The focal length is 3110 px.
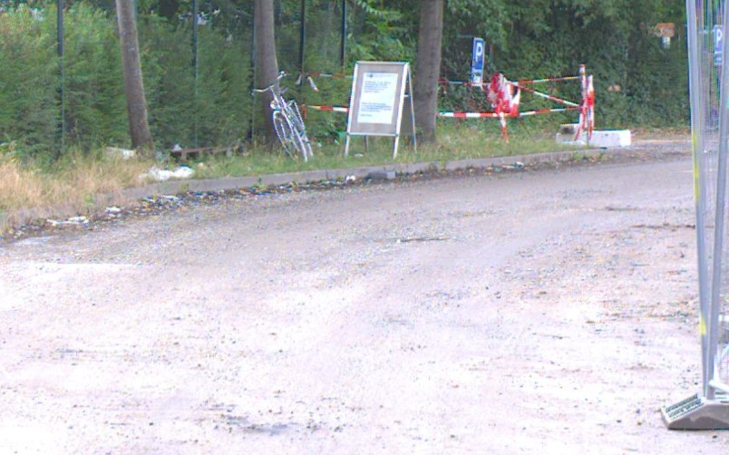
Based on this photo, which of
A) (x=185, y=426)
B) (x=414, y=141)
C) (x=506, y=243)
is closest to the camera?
(x=185, y=426)

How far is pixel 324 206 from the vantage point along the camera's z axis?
88.0 feet

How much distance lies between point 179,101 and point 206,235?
9451mm

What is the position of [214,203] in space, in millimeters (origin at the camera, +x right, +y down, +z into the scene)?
(-1317, -210, 27269)

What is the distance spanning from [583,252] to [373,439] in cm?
1017

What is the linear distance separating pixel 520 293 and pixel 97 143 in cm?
1040

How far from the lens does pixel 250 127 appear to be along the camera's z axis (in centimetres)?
3641

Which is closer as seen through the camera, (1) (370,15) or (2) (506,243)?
(2) (506,243)

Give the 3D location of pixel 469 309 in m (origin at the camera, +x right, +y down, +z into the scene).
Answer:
(0.61, 0.48, 18.34)

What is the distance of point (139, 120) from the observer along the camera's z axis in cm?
3170

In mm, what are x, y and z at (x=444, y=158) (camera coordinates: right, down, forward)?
(888, -770, 34541)

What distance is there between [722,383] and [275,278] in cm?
624

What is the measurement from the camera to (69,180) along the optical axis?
2573 cm

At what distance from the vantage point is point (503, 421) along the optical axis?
13143 mm

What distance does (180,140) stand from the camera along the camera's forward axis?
30078 mm

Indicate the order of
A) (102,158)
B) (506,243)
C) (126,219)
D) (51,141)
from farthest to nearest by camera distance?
(102,158) > (51,141) > (126,219) > (506,243)

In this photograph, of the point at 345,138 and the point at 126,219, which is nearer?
the point at 126,219

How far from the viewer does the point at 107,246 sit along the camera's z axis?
22.6 meters

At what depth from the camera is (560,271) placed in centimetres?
2109

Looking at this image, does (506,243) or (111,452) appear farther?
(506,243)

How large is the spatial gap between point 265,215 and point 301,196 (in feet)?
8.13

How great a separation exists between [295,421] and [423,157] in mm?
21185

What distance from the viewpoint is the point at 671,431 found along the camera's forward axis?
12953 millimetres
